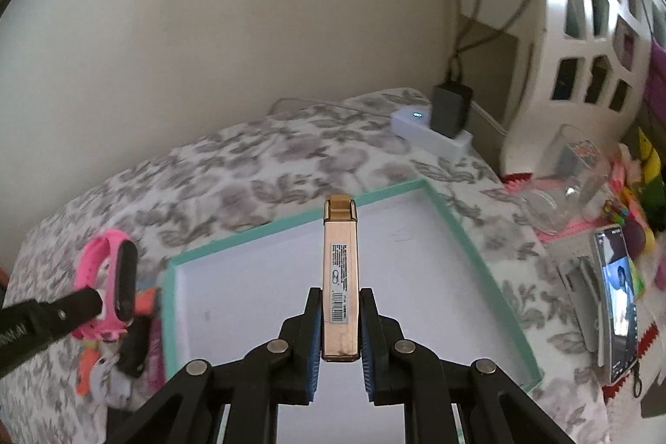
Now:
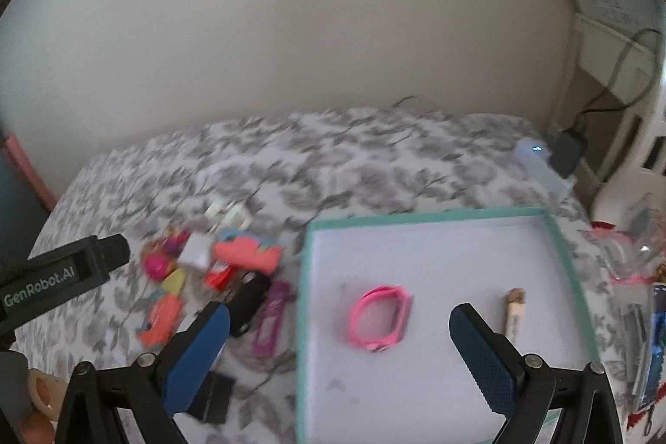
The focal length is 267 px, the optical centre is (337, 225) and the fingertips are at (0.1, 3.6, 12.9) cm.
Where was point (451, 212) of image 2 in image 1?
[310, 212]
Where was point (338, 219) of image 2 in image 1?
[198, 248]
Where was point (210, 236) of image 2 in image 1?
[105, 290]
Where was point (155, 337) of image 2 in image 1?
[85, 388]
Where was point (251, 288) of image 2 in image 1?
[133, 332]
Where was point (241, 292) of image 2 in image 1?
[127, 336]
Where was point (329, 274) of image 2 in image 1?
[194, 305]
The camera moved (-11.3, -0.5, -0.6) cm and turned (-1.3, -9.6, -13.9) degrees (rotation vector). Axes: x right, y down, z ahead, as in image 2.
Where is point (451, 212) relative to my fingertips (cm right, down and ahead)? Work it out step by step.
Match in image 1: (310, 212)
Lens distortion: too large to triangulate
Estimated depth ≈ 26.8 cm
Right of the camera ≈ 12.3 cm
Down from the camera ≈ -1.4 cm
Offset = (right, down, depth) − fingertips = (12.3, -1.4, 26.8) − (0.1, 3.6, 12.9) = (12.2, -5.0, 13.9) cm
If I closed now, would that point be between the fingertips? no
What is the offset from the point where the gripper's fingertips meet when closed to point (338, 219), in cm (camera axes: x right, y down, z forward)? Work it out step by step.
Match in image 1: (198, 248)
Lens distortion: too large to triangulate
Estimated depth ≈ 27.6 cm
Right of the camera = (x − centre x) × depth / focal length = (338 − 337) × 27.6 / 267 = 0.1 cm
Down from the camera = (y − centre y) × depth / focal length = (219 − 225) × 27.6 / 267 = -0.6 cm
Offset = (right, down, depth) − fingertips = (0.1, -0.6, 27.6) − (0.1, 3.6, 12.9) = (0.0, -4.2, 14.7) cm
If I closed now, would that point be between the fingertips? no
